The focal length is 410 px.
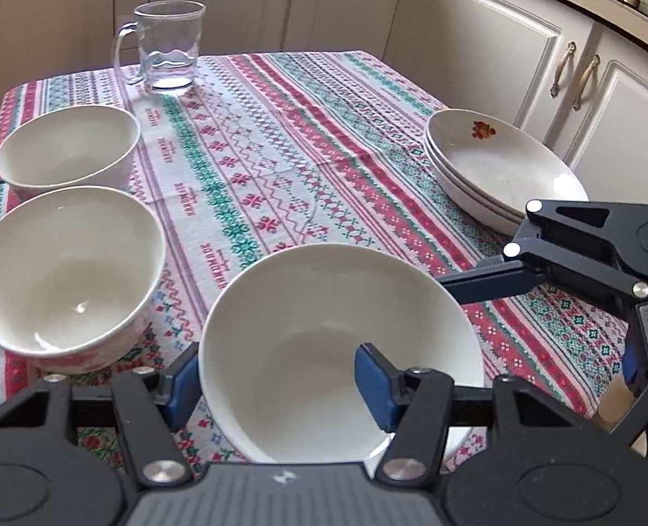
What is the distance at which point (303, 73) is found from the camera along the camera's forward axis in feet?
1.68

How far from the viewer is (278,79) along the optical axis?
47.9cm

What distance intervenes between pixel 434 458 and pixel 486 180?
1.199 feet

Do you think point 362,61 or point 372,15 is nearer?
point 362,61

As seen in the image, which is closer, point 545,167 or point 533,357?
point 533,357

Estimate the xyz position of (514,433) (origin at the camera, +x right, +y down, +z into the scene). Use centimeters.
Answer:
(3.9, 3.4, 7.0)

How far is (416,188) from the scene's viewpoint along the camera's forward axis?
36.0 cm

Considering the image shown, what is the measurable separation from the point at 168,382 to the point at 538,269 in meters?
0.14

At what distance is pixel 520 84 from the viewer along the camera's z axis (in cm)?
84.1

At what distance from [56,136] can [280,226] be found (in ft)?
0.63

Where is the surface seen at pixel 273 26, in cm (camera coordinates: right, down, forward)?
(-12.4, -64.1, 96.8)

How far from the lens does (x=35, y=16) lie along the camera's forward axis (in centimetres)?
61.1

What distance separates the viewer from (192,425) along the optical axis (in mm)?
181

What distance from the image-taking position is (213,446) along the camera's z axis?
17.7 cm

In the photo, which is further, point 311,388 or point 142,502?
point 311,388

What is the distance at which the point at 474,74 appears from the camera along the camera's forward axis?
951 mm

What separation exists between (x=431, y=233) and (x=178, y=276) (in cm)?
19.6

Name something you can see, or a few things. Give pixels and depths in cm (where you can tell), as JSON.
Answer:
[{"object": "counter", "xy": [289, 150], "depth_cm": 36.5}, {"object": "white bowl", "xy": [333, 341], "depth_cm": 17.7}, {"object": "glass mug", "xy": [166, 48]}]
